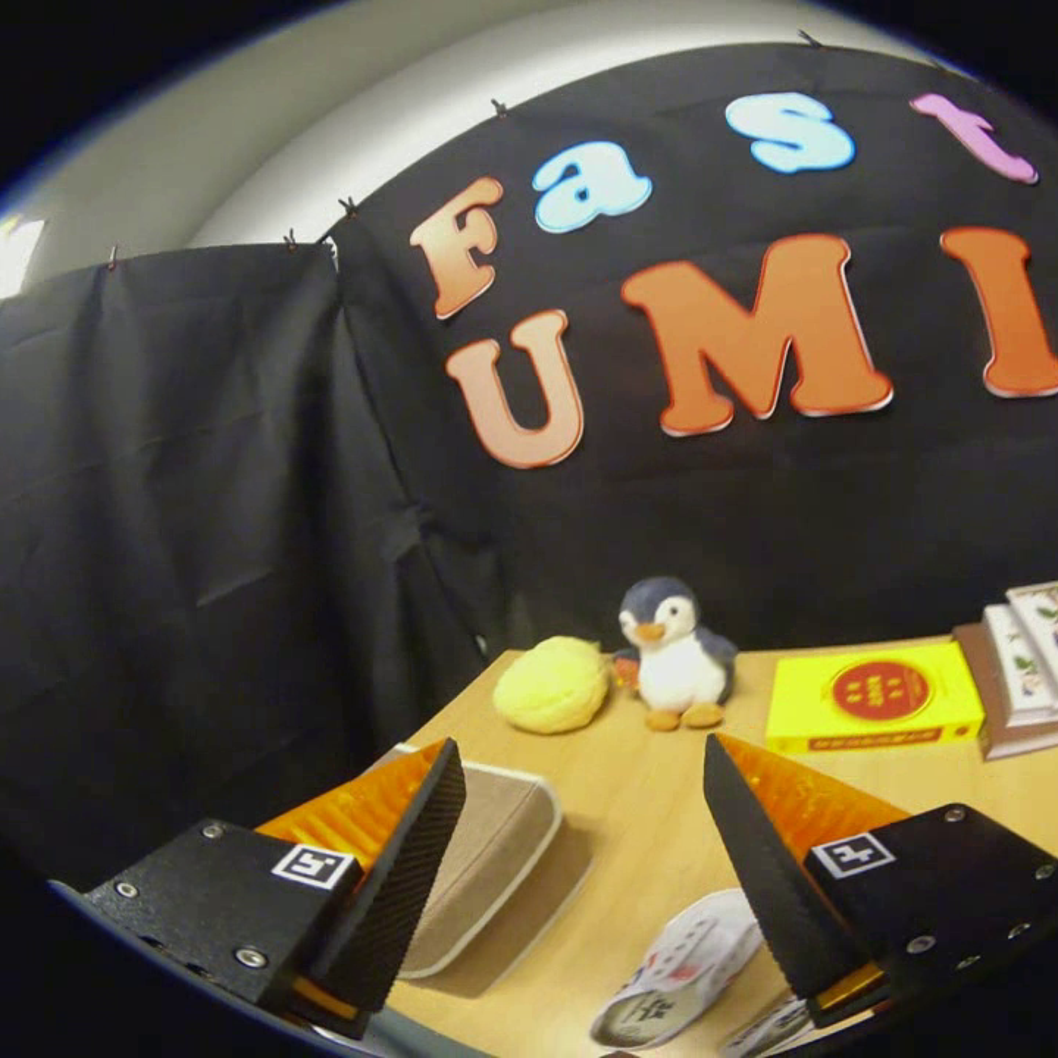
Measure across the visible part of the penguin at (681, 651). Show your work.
Physical size ≈ 12.5 cm
Opposite edges: (638, 663), (728, 640)
Apparent size = √((728 − 638)² + (663 − 640)²) = 93 px
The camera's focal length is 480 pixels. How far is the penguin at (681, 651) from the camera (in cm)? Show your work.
Depth = focal length × physical size / apparent size = 480 × 12.5 / 93 = 64.5 cm
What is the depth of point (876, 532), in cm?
64.9
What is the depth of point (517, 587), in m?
1.12
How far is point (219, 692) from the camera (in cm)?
75.5
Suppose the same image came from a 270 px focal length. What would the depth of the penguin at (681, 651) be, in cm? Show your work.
Depth = focal length × physical size / apparent size = 270 × 12.5 / 93 = 36.3 cm
